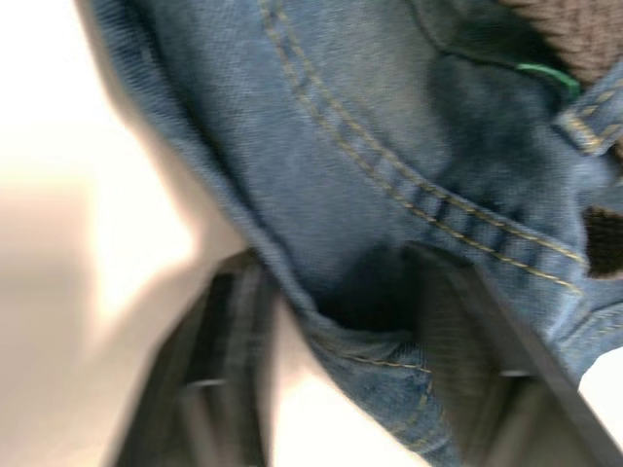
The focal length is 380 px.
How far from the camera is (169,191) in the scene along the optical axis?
8.8 cm

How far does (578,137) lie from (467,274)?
5.2 cm

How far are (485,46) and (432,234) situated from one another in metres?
0.053

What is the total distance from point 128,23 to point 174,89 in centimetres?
1.5

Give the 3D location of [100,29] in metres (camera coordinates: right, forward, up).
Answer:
(-0.043, 0.077, 0.041)

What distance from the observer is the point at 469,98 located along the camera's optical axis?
0.340ft

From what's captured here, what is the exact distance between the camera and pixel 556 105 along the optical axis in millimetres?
95

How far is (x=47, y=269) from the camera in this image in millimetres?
78

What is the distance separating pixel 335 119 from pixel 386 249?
3.6 cm

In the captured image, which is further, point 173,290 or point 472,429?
point 173,290

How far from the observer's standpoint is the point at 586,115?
0.302 feet

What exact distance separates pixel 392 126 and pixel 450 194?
2.4 cm

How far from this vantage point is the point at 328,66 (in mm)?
95

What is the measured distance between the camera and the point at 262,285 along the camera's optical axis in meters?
0.074

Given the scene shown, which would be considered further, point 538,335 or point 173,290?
point 173,290

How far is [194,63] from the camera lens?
7.6 cm

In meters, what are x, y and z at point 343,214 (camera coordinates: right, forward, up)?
(0.008, 0.096, 0.004)

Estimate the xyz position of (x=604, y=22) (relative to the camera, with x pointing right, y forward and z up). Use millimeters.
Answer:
(68, 87, 48)

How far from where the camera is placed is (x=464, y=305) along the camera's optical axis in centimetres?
6.8

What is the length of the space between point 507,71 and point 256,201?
7.5 centimetres
